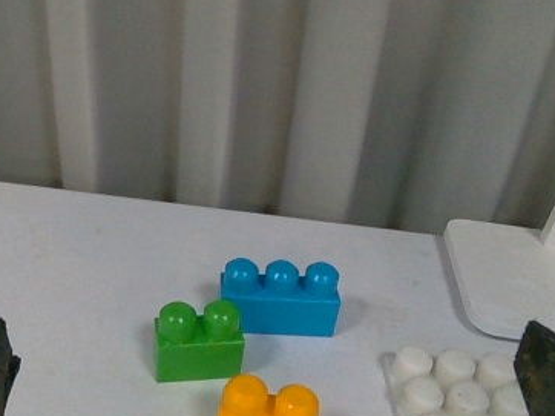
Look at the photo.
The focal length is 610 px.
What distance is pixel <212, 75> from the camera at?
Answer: 62.7 cm
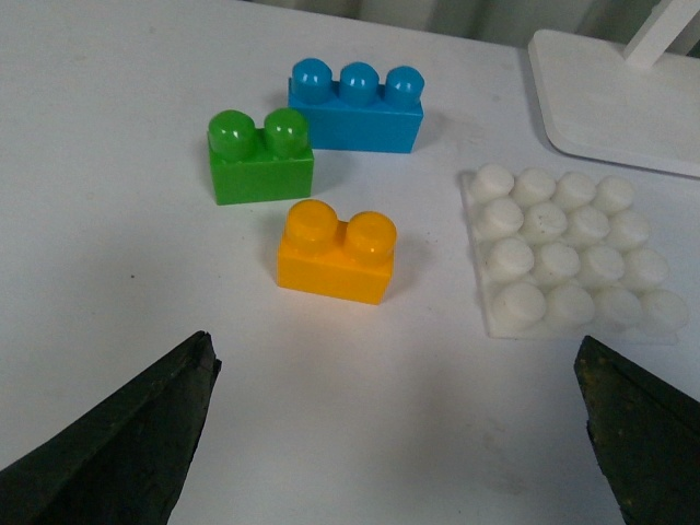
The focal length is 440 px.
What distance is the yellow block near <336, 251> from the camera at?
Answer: 23.6 cm
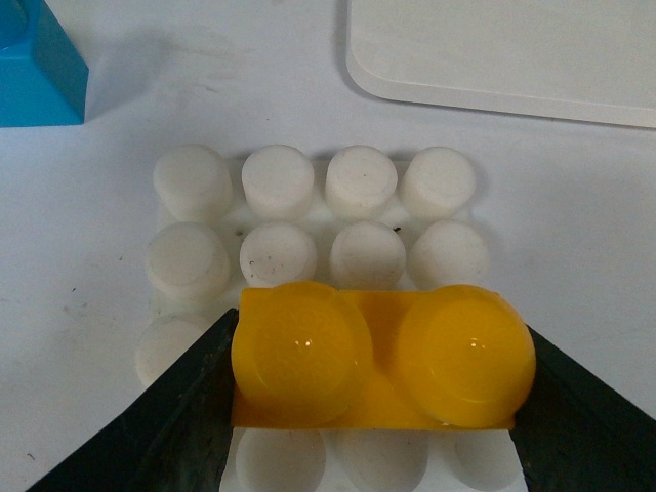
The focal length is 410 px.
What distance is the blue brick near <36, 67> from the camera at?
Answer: 14.4 cm
